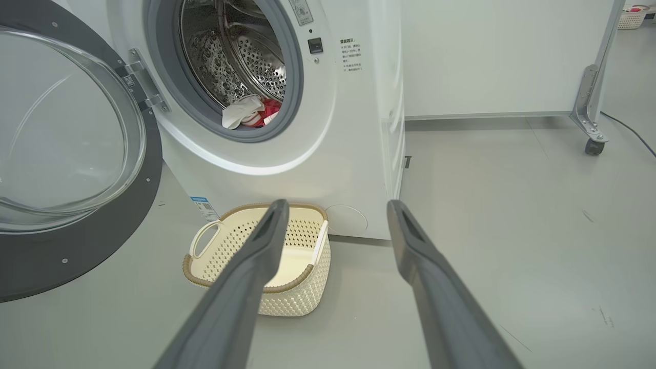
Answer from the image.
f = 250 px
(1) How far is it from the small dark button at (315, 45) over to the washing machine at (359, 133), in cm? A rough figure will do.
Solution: ~15 cm
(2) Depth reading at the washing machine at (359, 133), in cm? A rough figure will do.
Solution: That's 43 cm.
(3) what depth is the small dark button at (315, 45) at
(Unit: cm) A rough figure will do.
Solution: Roughly 37 cm.
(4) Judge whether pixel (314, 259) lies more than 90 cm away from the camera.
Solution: no
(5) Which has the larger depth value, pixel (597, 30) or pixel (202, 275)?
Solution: Pixel (597, 30) is further away.
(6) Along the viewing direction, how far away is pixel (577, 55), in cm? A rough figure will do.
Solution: It's roughly 70 cm from the lens.
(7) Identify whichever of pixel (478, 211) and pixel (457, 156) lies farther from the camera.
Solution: Farther: pixel (457, 156)
